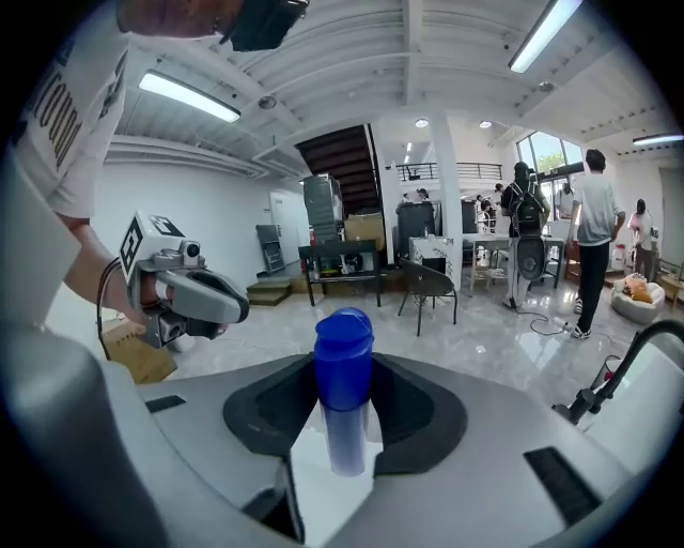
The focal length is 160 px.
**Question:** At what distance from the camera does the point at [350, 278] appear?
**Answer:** 215.0 centimeters

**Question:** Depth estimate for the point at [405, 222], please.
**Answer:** 233.1 centimeters

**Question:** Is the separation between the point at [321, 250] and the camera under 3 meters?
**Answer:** yes

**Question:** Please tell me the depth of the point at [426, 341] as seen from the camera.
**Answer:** 125.8 centimeters

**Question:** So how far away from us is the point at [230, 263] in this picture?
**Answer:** 257.4 centimeters

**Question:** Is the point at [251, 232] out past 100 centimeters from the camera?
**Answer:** yes

